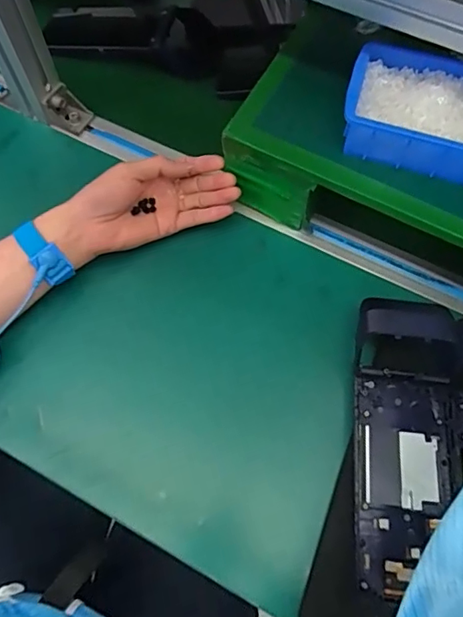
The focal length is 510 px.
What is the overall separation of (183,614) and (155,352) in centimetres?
26.4

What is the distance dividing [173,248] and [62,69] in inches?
11.79

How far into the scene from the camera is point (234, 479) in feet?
1.690

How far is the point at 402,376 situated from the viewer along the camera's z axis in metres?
0.452

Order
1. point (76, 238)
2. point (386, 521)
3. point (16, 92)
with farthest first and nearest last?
1. point (16, 92)
2. point (76, 238)
3. point (386, 521)

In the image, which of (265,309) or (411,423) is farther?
(265,309)

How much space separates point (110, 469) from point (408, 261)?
0.351 m

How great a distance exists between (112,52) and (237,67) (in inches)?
6.08

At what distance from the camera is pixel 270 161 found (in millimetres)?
444

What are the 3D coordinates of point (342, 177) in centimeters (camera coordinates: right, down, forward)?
(9.8, -11.8, 43.2)

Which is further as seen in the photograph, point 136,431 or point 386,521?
point 136,431

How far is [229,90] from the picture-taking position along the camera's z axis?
583 millimetres

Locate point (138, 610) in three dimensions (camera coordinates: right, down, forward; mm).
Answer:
(-90, 285, 553)

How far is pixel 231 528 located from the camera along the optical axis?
1.653 ft

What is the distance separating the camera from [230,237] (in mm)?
508

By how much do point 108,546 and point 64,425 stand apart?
0.156m

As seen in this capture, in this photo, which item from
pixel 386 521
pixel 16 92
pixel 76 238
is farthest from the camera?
pixel 16 92

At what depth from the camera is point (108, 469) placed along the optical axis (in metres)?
0.503

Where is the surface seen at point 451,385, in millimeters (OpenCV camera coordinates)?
(191, 63, 451)

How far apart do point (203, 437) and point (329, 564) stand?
0.512 ft

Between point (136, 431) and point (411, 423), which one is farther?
point (136, 431)

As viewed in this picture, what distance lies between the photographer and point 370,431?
450 millimetres

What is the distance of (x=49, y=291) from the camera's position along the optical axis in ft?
1.584
